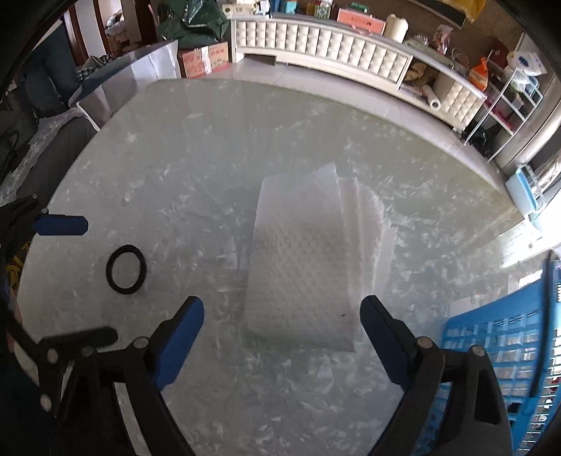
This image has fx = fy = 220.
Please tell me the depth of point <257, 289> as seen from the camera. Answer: Somewhere near 5.2 inches.
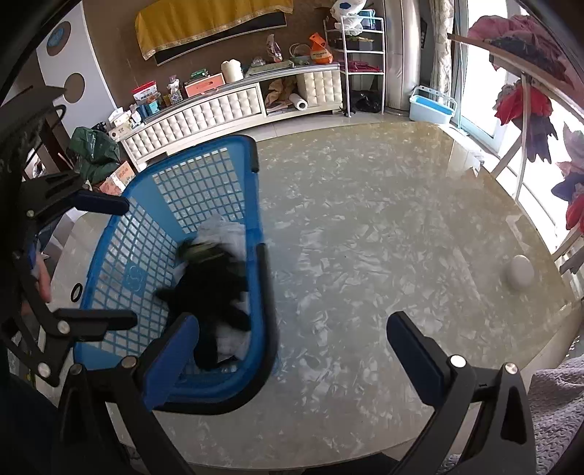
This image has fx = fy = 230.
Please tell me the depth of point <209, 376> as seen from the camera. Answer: Somewhere near 7.6 inches.
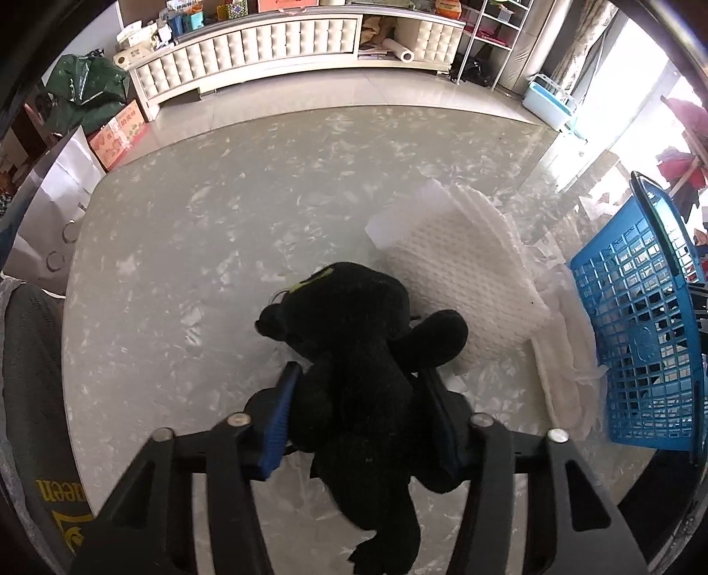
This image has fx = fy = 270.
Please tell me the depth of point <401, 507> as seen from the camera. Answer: Somewhere near 2.7 inches.
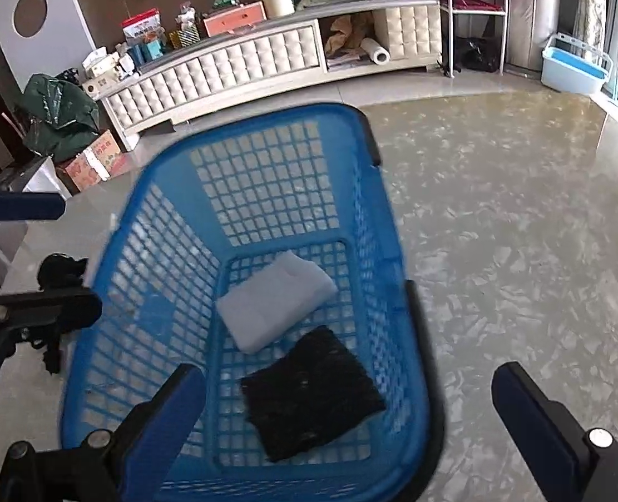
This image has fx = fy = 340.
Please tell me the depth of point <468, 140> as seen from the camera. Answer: Somewhere near 14.7 inches.
